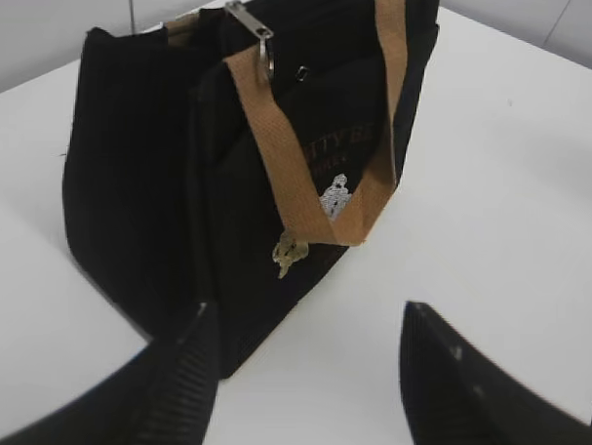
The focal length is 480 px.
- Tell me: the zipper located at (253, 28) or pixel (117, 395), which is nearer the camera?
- Pixel (117, 395)
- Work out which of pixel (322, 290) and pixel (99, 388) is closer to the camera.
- Pixel (99, 388)
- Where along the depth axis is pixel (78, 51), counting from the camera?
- 447 millimetres
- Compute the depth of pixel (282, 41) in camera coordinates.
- 206 millimetres
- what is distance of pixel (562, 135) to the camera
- 463 millimetres
